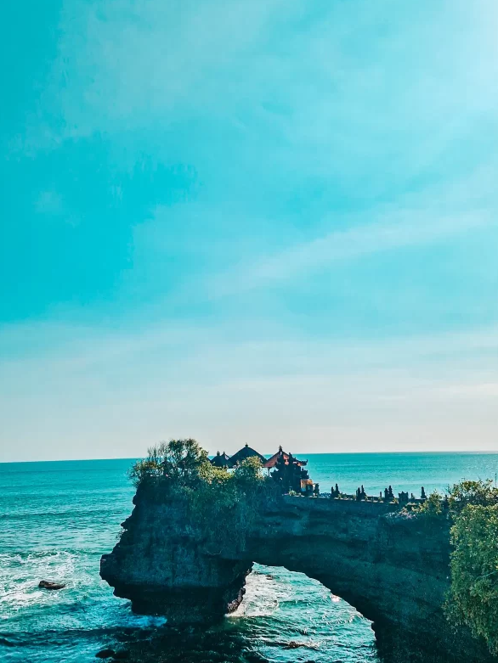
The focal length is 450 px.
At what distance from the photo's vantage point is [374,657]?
99.9ft

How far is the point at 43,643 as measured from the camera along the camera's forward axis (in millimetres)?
31041

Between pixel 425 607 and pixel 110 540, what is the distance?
4997cm

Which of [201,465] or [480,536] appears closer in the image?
[480,536]

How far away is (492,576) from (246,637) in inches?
751

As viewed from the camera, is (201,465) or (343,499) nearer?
(343,499)

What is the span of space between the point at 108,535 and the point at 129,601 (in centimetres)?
3096

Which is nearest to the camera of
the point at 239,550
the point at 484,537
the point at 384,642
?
the point at 484,537

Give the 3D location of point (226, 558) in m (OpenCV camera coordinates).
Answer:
(-2.03, 20.26, 37.72)

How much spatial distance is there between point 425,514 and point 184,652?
19412 millimetres

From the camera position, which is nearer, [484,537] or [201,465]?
[484,537]

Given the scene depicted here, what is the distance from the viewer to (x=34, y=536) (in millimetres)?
66721

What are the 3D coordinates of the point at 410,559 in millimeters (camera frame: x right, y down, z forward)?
(10982, 16086, 30487)

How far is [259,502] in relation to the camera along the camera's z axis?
126 feet

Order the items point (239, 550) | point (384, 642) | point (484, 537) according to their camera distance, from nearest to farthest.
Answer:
point (484, 537) < point (384, 642) < point (239, 550)

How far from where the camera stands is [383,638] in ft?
103

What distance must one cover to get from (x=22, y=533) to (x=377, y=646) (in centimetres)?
6035

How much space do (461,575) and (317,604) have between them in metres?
21.7

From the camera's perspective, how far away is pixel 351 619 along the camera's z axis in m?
37.8

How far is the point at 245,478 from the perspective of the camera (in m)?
39.7

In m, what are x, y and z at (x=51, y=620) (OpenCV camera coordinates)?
(-16.50, 24.59, 34.86)

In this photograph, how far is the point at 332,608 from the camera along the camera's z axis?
40.4 meters

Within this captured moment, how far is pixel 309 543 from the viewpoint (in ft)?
118
